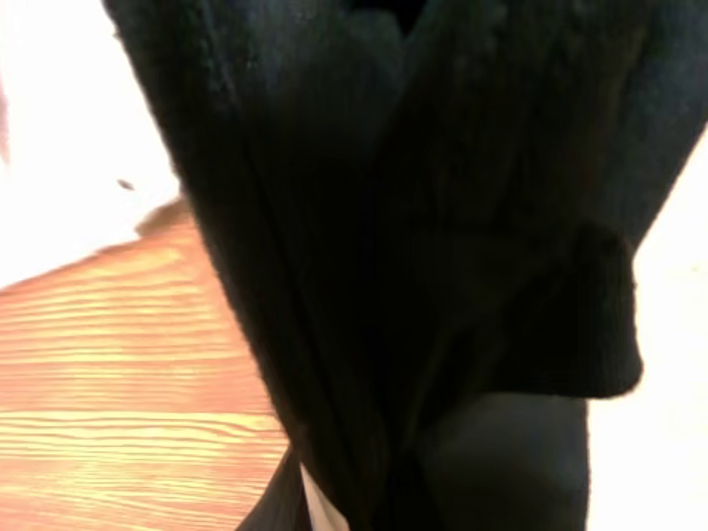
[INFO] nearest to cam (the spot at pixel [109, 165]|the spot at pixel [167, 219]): spot at pixel [109, 165]
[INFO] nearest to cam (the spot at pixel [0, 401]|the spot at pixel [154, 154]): spot at pixel [154, 154]
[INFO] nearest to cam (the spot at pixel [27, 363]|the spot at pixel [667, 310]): spot at pixel [667, 310]
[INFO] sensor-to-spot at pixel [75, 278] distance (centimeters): 37.3
